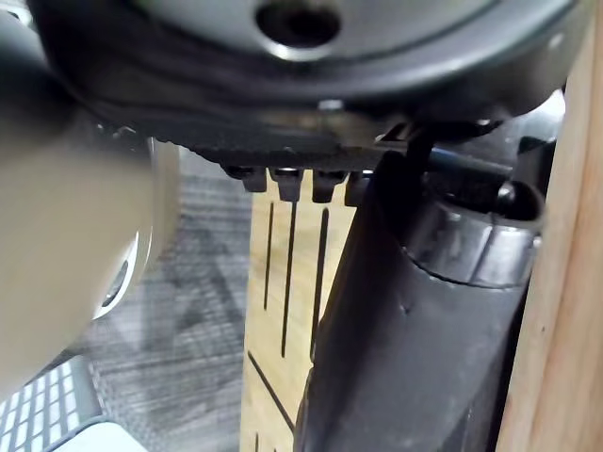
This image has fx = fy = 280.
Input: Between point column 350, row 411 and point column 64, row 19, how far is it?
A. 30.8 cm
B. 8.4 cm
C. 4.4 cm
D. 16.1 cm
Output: B
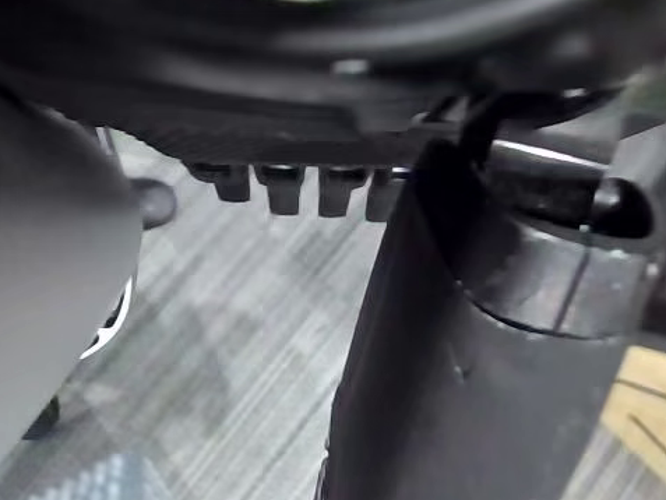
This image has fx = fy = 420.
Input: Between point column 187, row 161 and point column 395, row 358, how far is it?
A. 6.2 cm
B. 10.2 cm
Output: A
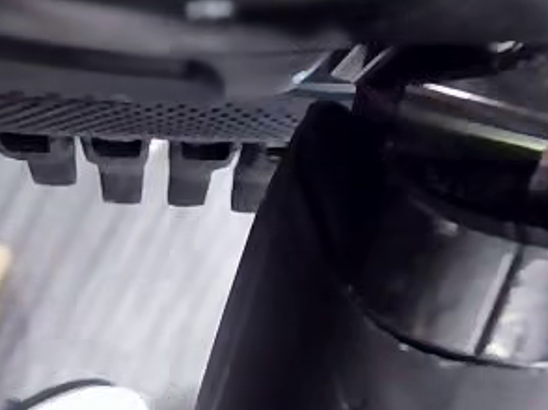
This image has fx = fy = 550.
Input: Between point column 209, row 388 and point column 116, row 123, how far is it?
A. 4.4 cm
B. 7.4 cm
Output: A
